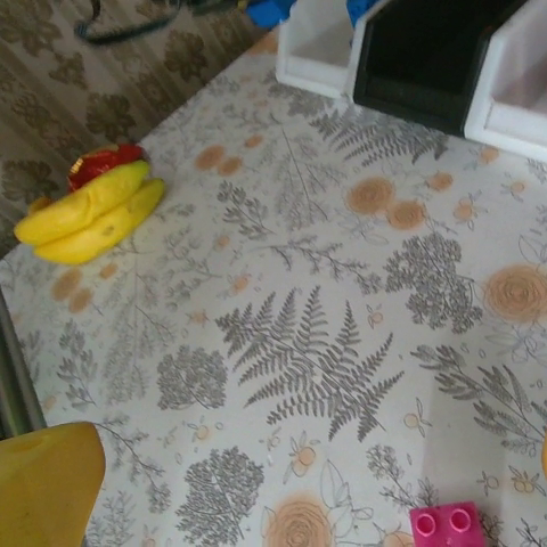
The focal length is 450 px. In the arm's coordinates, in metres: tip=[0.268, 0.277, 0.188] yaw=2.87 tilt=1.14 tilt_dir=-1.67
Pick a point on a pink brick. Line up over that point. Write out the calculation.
Pink brick: at (448, 528)
Where the gripper would land: (437, 537)
Gap right in the image ≈ 0.006 m
Gap up in the image ≈ 0.004 m
Image right, in the arm's axes = (cos(yaw), sin(yaw)) = (cos(2.87), sin(2.87)) = (-0.963, 0.268)
Image up, in the arm's axes = (-sin(yaw), cos(yaw)) = (-0.268, -0.963)
Move = gap right * image right + gap up * image up = 0.006 * (-0.963, 0.268) + 0.004 * (-0.268, -0.963) = (-0.007, -0.002) m
Target = tip + move = (0.268, 0.277) + (-0.007, -0.002) = (0.261, 0.275) m
Distance to move = sqrt((-0.007)^2 + (-0.002)^2) = 0.007 m
Lined up already (within 0.02 m)? 0.007 < 0.02, so yes
